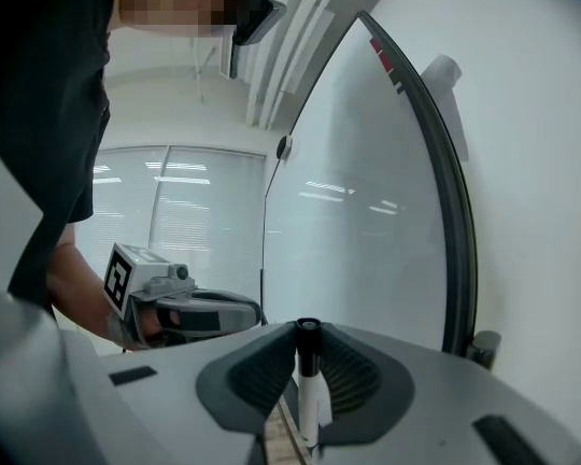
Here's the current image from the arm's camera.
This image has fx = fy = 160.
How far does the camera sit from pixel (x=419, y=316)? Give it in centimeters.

10.0 cm.

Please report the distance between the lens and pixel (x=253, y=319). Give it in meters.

0.143 m.

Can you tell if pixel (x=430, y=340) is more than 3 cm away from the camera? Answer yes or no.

Yes.

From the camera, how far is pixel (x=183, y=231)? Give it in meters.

1.333 m.

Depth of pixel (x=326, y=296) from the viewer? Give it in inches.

10.5 in.

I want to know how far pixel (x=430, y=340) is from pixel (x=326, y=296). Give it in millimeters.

190 mm.

